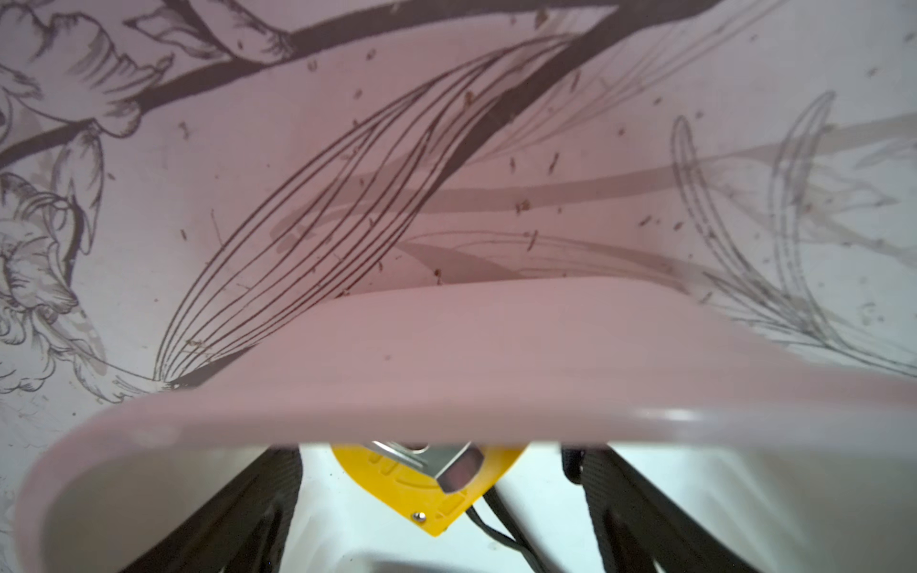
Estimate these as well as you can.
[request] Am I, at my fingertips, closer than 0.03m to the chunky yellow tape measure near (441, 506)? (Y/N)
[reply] Y.
